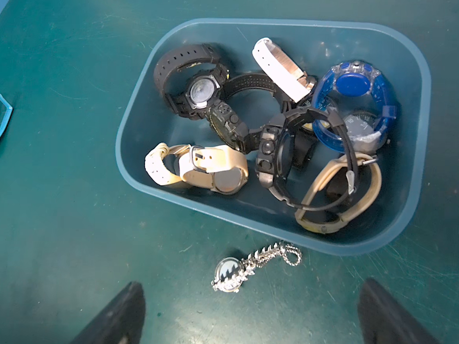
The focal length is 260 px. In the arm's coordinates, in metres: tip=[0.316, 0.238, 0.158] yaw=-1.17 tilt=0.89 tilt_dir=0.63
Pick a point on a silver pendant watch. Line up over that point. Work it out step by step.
Silver pendant watch: at (233, 272)
Where the gripper would land: (291, 285)
Error right in the image ≈ -0.049 m
Error up in the image ≈ 0.010 m
Image right, in the arm's axes = (cos(yaw), sin(yaw)) = (cos(-1.17), sin(-1.17)) = (0.390, -0.921)
Image up, in the arm's axes = (-sin(yaw), cos(yaw)) = (0.921, 0.390)
Move = error right · image right + error up · image up = -0.049 · (0.390, -0.921) + 0.010 · (0.921, 0.390) = (-0.010, 0.049) m
Target = tip + move = (0.316, 0.238) + (-0.010, 0.049) = (0.306, 0.287) m
Length of the move = √((-0.010)² + 0.049²) = 0.050 m
Lined up before moving (within 0.02 m)? 0.050 ≥ 0.02, so no
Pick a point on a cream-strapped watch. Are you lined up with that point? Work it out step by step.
Cream-strapped watch: at (212, 166)
Where the gripper would land: (291, 285)
Error right in the image ≈ -0.052 m
Error up in the image ≈ 0.085 m
Image right, in the arm's axes = (cos(yaw), sin(yaw)) = (cos(-1.17), sin(-1.17)) = (0.390, -0.921)
Image up, in the arm's axes = (-sin(yaw), cos(yaw)) = (0.921, 0.390)
Move = error right · image right + error up · image up = -0.052 · (0.390, -0.921) + 0.085 · (0.921, 0.390) = (0.058, 0.081) m
Target = tip + move = (0.316, 0.238) + (0.058, 0.081) = (0.374, 0.319) m
Length of the move = √(0.058² + 0.081²) = 0.100 m
Lined up (within 0.02 m)? 0.100 ≥ 0.02, so no
